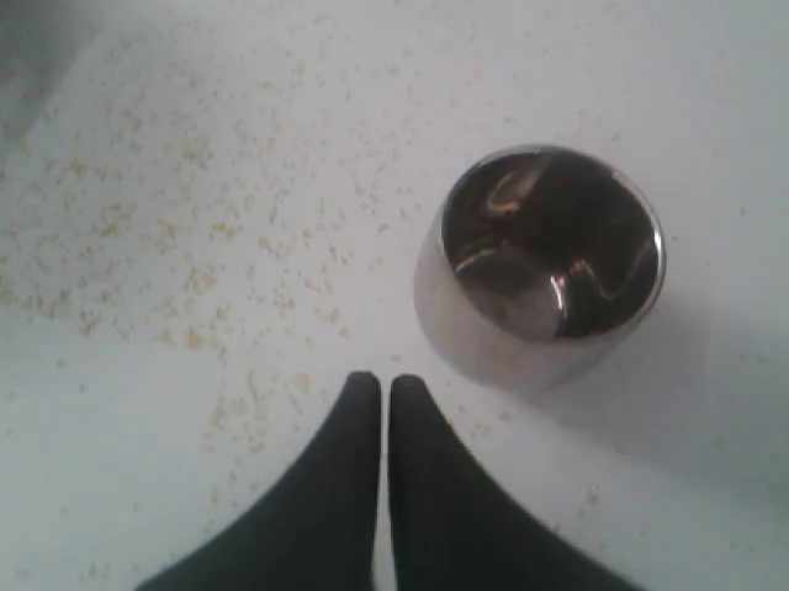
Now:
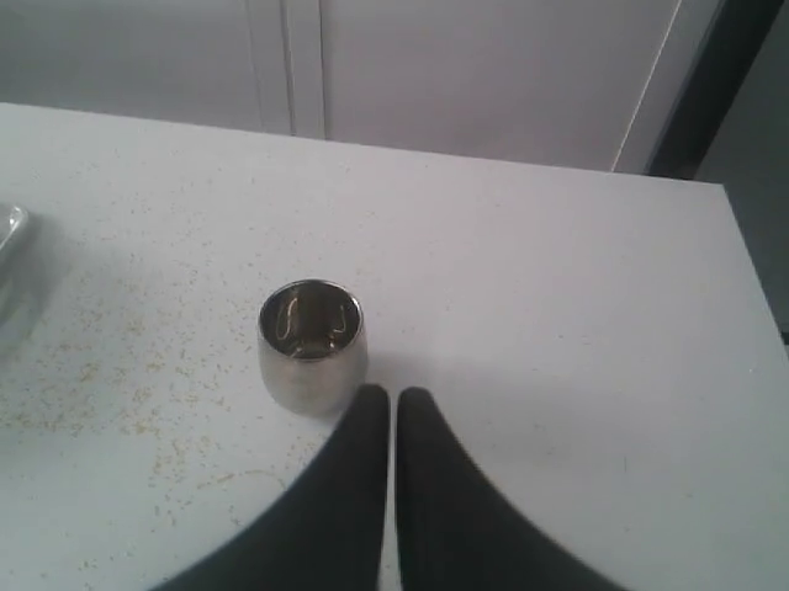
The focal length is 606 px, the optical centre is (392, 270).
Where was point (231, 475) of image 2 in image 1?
hidden
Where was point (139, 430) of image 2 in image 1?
[193, 342]
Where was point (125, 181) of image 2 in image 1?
out of view
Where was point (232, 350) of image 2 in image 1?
[355, 223]
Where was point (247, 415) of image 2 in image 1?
[375, 350]
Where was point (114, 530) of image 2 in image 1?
[138, 525]
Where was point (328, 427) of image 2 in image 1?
[514, 400]
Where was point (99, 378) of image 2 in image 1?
[131, 235]
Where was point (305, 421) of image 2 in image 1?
[474, 381]
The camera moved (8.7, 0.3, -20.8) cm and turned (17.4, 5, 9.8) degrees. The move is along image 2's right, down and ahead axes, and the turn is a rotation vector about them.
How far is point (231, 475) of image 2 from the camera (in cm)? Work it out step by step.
In image 1: hidden, so can't triangulate
Depth ~ 40.1 cm
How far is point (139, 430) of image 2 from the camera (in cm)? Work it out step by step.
In image 1: (193, 342)
Lens distortion: small
With the camera's turn undone = (193, 342) rotated by (-17.4, -5, -9.8) degrees = (144, 592)
Parallax in y = 592 - 430 = 162 px
Pixels from centre = 592 - 270 = 322 px
Depth = (focal length * move down - pixels from centre * move ahead) / parallax = (606 * 0.3 - 322 * (-20.8)) / 162 = (181.8 - (-6697.6)) / 162 = 6879.4 / 162 = 42.5 cm
